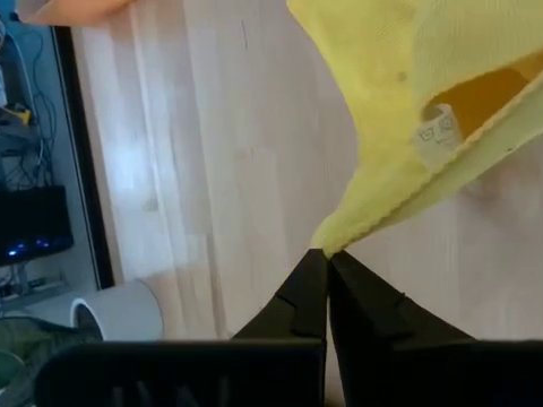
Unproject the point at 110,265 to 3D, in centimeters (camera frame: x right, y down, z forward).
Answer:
(-23.5, 9.0, 54.3)

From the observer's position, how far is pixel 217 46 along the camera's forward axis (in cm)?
33.6

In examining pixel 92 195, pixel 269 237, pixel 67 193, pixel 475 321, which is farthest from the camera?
pixel 67 193

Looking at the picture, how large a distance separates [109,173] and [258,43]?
0.30 m

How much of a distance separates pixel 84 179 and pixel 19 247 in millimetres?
2454

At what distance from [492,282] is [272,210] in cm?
17.8

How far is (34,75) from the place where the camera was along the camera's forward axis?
8.583 feet

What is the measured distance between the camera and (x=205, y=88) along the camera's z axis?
356mm

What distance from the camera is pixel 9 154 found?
8.983ft

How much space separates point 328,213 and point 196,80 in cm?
19.0

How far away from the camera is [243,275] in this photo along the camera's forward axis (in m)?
0.36

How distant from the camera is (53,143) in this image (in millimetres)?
2591

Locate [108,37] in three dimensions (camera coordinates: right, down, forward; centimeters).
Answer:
(-19.8, -20.1, 45.2)

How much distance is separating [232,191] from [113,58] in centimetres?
24.4

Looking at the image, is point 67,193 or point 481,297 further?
point 67,193

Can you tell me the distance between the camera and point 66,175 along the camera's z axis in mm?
2565

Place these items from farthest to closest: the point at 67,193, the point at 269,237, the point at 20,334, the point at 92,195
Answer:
1. the point at 67,193
2. the point at 92,195
3. the point at 20,334
4. the point at 269,237

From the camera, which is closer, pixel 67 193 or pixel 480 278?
pixel 480 278

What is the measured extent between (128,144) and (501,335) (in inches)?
16.89

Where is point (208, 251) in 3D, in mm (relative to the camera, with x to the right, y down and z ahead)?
(-66, 51, 392)

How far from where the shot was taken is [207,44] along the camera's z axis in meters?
0.34

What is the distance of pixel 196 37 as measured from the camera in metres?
0.35

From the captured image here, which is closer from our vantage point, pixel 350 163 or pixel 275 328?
pixel 275 328
